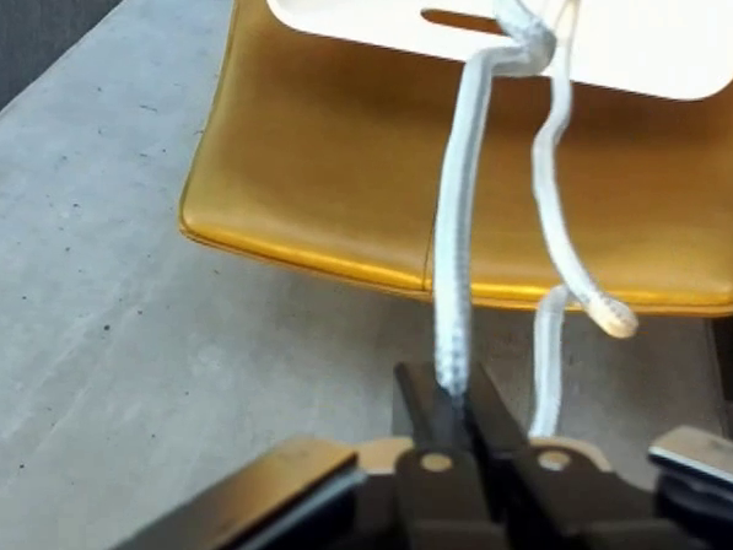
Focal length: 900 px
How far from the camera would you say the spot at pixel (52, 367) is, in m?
0.652
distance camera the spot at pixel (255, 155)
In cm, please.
62.2
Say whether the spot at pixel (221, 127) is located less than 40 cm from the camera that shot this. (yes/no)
no
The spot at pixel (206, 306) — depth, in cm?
73.6
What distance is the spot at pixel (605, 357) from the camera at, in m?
0.776
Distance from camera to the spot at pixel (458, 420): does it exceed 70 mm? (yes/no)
yes
